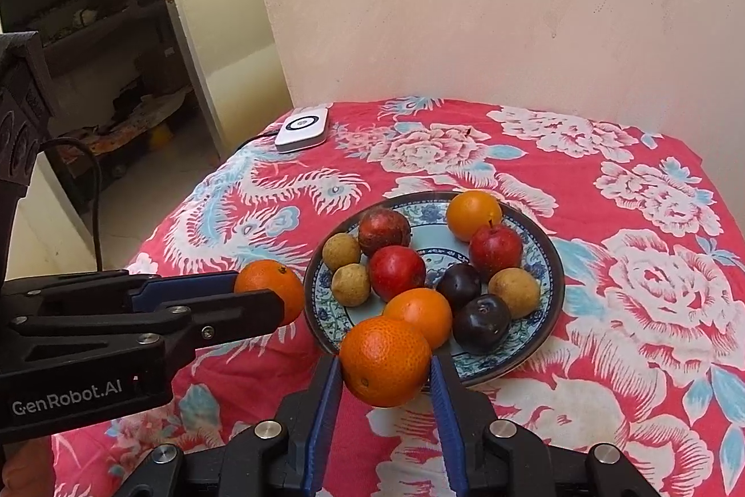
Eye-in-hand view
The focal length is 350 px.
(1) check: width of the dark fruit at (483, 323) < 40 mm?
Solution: Yes.
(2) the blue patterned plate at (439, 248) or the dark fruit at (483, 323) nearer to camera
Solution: The dark fruit.
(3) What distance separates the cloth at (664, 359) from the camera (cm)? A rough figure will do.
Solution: About 14 cm.
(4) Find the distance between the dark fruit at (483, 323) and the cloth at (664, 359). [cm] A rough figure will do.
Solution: About 11 cm.
